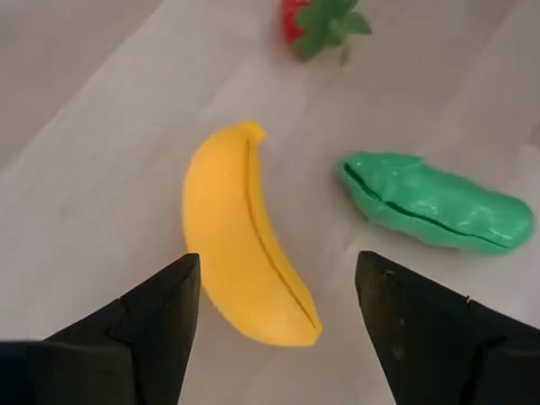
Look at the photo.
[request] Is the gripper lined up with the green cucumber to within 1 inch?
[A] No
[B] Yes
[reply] [A]
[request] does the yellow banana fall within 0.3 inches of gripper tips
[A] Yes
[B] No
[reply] [B]
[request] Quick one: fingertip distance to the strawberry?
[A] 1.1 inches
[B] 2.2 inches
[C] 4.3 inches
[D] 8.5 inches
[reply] [C]
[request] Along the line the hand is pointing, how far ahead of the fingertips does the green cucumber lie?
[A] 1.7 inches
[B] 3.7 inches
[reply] [A]
